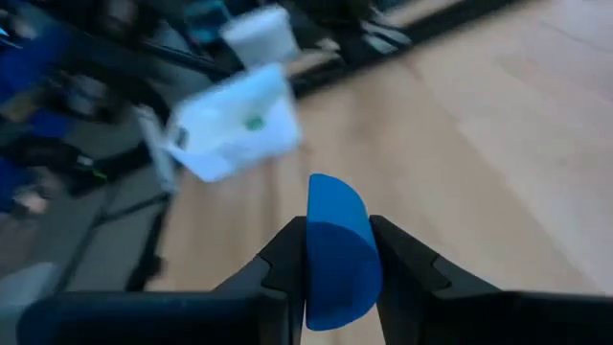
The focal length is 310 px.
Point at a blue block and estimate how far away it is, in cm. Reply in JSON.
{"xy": [337, 246], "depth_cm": 7.7}
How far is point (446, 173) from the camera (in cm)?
32.6
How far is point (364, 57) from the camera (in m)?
0.524
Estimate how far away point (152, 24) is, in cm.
24.3
